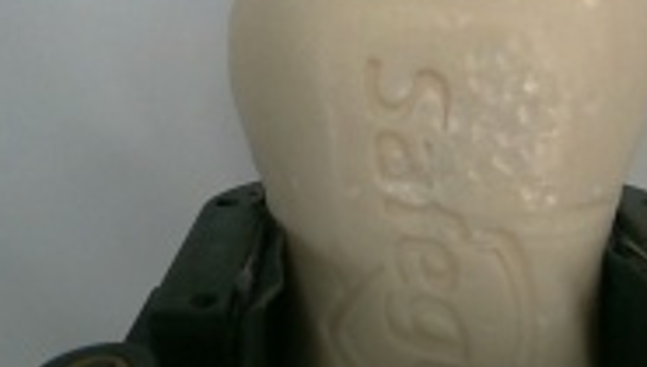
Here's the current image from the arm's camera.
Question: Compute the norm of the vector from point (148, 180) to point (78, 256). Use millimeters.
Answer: 20 mm

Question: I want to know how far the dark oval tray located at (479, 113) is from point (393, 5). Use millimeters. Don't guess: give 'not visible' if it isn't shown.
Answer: not visible

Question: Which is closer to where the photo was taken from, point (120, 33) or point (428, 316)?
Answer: point (428, 316)

